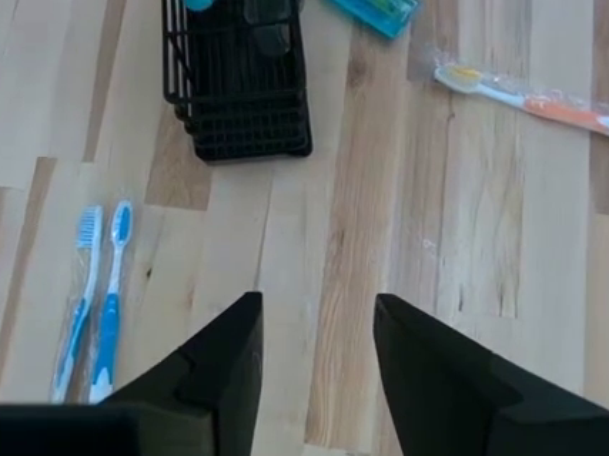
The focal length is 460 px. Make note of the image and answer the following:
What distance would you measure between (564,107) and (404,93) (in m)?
0.11

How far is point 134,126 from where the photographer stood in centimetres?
33.6

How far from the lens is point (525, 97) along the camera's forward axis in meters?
0.34

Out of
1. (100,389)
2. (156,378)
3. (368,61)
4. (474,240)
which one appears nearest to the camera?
(156,378)

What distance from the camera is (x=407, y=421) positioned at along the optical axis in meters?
0.09

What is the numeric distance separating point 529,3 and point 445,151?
0.441 ft

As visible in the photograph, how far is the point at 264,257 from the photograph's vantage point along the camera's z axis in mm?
321

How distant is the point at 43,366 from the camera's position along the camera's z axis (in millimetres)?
306

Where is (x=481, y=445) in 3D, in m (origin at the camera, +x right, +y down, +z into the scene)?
(0.023, 0.028, 0.061)

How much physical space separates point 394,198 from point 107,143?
0.700 feet

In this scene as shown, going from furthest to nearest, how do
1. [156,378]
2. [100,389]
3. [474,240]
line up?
[474,240]
[100,389]
[156,378]

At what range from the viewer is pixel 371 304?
0.32m

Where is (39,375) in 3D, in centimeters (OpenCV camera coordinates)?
(-18.3, 10.2, 30.5)

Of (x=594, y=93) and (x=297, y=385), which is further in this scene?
(x=594, y=93)

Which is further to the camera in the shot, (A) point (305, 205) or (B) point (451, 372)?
(A) point (305, 205)

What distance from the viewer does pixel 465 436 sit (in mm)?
64

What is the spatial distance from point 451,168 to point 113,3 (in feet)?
0.95

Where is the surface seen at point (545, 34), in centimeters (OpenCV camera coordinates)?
(17.7, -14.3, 35.1)

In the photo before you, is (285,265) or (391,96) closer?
(285,265)

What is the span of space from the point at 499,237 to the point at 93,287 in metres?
0.28

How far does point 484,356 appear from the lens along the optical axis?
7.4 cm

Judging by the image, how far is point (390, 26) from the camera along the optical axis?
1.103 ft

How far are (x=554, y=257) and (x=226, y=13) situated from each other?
28.5cm
